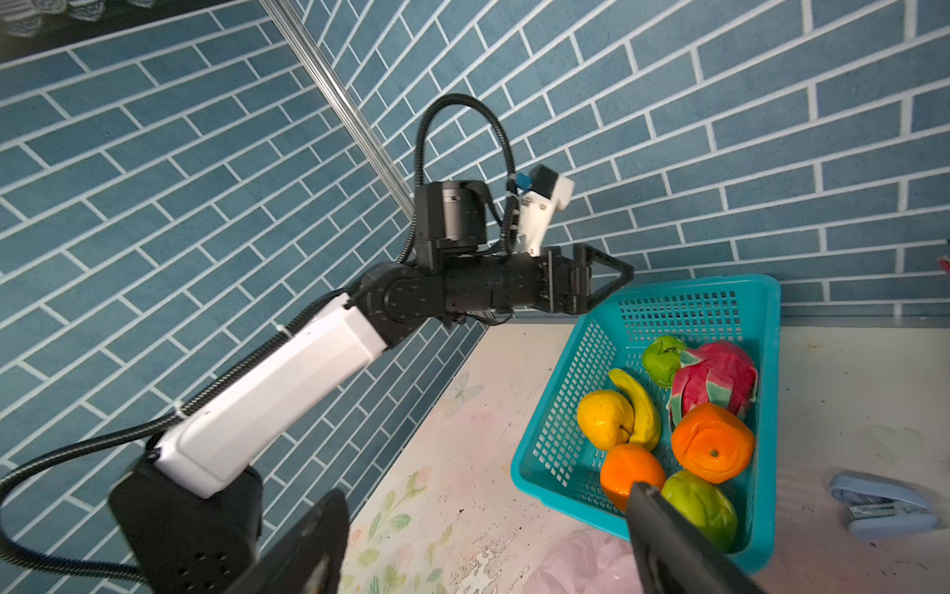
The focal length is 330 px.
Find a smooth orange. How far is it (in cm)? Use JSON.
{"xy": [714, 444], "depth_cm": 34.9}
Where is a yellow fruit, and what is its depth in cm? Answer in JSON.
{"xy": [605, 411], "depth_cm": 46.2}
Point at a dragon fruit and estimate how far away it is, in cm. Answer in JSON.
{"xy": [717, 376], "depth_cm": 39.7}
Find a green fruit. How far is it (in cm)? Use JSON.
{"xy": [694, 496], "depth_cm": 33.6}
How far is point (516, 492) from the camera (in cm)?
53.3
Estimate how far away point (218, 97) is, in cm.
60.5
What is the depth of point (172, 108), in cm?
56.2
